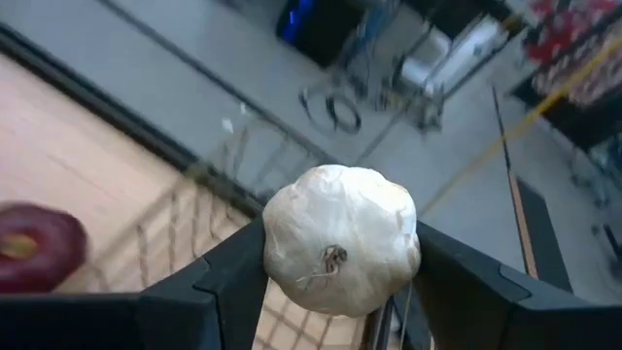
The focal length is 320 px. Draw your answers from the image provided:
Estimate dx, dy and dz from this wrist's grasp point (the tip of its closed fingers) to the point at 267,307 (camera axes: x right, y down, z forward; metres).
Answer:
(-0.056, 0.110, 0.199)

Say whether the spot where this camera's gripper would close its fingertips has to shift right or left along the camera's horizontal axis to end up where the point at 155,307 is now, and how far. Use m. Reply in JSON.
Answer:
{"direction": "left", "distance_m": 0.030}

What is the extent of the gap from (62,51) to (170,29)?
0.574m

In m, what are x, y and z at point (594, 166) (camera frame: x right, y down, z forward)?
(3.767, -0.131, 4.190)

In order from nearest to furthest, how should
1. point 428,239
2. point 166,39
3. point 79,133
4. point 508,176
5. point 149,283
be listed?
point 428,239
point 149,283
point 79,133
point 166,39
point 508,176

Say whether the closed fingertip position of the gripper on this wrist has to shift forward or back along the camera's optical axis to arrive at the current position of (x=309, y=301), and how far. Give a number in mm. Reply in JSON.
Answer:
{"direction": "back", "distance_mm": 20}

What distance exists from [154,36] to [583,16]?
3666 mm

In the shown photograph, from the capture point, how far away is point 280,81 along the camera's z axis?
199.3cm

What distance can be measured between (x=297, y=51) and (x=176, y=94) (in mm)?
1096

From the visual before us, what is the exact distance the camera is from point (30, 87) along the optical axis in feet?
1.016

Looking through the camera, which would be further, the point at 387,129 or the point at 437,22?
the point at 437,22

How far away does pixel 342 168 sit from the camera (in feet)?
0.310

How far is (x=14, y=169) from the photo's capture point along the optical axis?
265 millimetres

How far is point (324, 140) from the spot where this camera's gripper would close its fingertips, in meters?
1.793

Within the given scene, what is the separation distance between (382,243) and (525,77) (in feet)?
15.339

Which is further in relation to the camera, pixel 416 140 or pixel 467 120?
pixel 467 120

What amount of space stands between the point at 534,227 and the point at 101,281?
3132 mm

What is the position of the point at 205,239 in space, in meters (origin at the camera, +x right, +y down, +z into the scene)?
(-0.109, 0.064, 0.317)

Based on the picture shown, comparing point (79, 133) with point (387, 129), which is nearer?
point (79, 133)

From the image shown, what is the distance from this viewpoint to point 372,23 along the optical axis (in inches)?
90.21

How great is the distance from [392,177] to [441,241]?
6.569 ft

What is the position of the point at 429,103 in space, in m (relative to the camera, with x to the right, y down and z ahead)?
(0.993, -0.628, 2.709)

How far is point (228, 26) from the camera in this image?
80.27 inches

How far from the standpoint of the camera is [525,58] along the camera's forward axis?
363.8 centimetres

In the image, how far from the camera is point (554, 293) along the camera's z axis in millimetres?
61

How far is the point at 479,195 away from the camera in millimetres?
2480

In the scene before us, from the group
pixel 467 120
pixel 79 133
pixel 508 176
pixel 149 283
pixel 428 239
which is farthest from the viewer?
pixel 467 120
